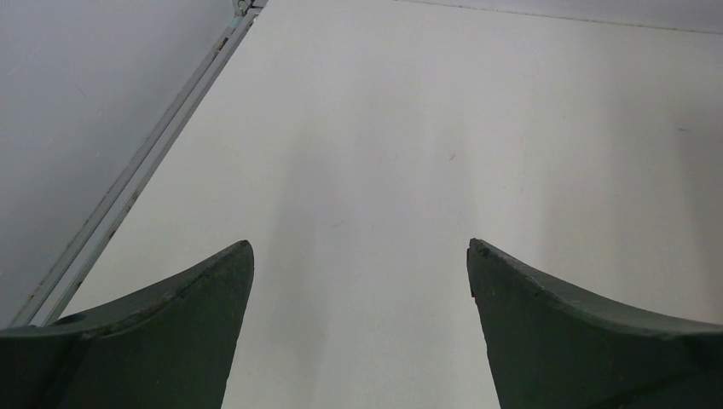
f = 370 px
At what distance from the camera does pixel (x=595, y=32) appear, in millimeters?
about 423 mm
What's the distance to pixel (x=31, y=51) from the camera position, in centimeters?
about 25.7 cm
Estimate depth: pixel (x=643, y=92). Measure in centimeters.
about 36.3 cm
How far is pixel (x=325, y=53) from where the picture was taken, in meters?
about 0.398 m
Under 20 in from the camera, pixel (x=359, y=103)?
yes
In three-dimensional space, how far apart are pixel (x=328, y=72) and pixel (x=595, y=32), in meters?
about 0.317 m
